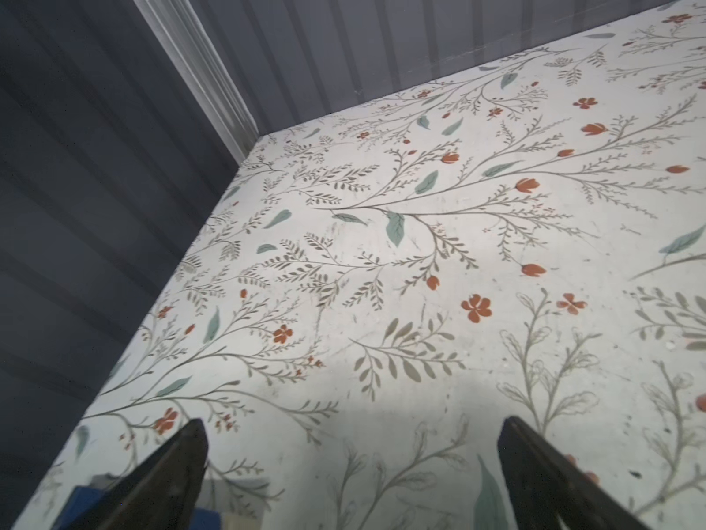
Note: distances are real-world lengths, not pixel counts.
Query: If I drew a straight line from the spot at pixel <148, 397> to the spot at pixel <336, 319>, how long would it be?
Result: approx. 0.15 m
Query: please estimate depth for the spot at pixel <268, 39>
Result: approx. 0.42 m
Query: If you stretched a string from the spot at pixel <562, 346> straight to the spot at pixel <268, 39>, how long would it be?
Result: approx. 0.49 m
